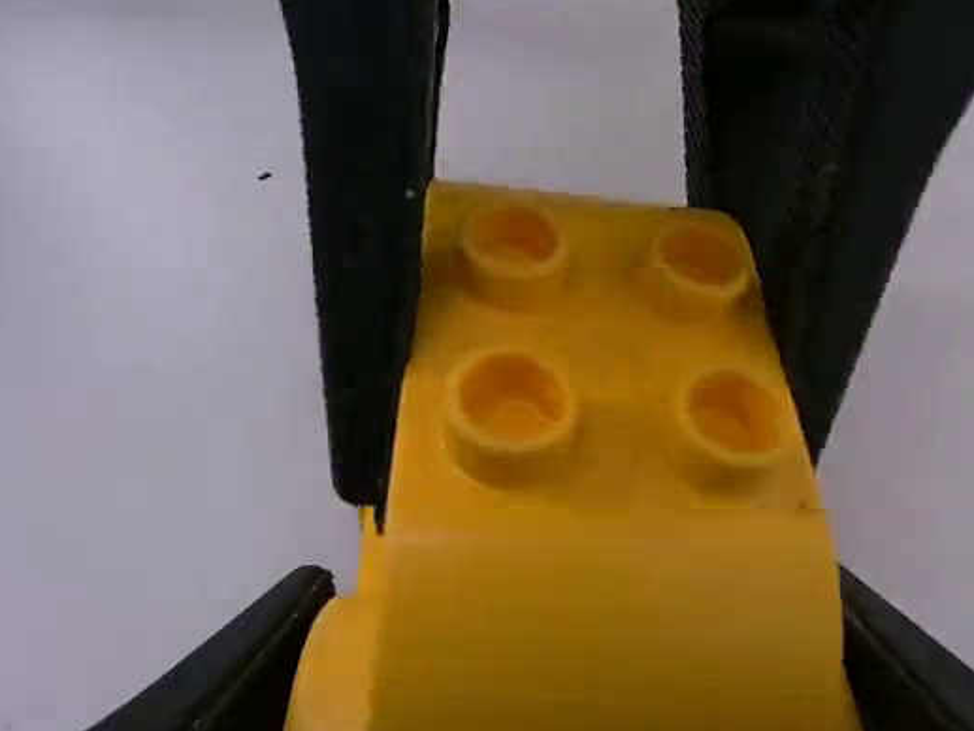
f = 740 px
Check whether the yellow block at (x=600, y=600) sits less than 2cm away from the jaw tips.
Options: Yes | No

No

